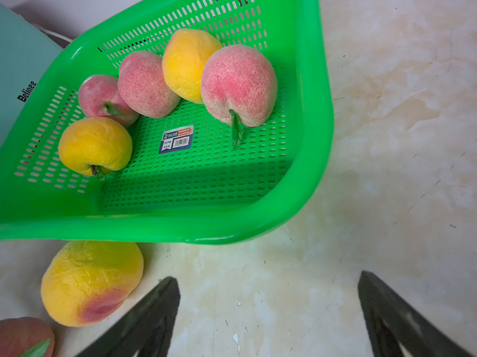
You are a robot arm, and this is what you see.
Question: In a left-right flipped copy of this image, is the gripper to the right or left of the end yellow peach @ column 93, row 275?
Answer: left

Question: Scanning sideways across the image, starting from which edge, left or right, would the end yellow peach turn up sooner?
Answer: left

